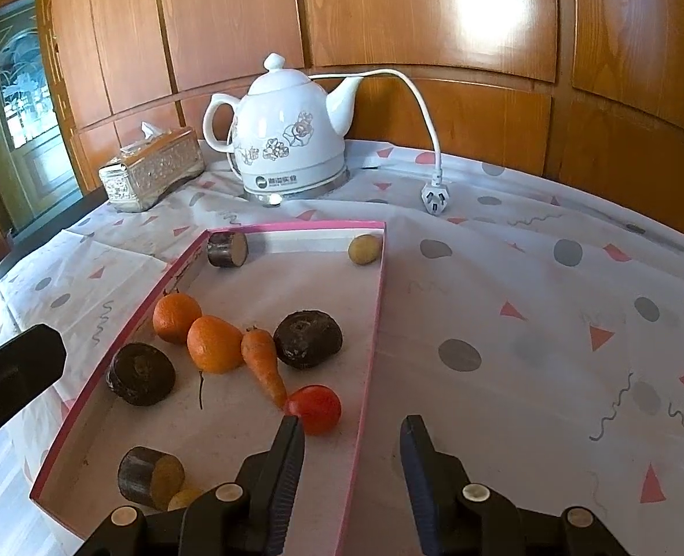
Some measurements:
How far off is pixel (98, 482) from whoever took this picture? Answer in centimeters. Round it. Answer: 16 centimeters or so.
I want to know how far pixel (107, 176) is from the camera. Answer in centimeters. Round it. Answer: Maybe 52 centimeters.
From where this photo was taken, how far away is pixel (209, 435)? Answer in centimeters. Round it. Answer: Approximately 19 centimeters.
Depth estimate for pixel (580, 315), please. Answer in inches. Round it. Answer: 10 inches, roughly.
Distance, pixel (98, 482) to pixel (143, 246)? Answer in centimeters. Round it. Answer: Best guess: 33 centimeters.
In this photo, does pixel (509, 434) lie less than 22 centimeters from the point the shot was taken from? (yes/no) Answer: yes
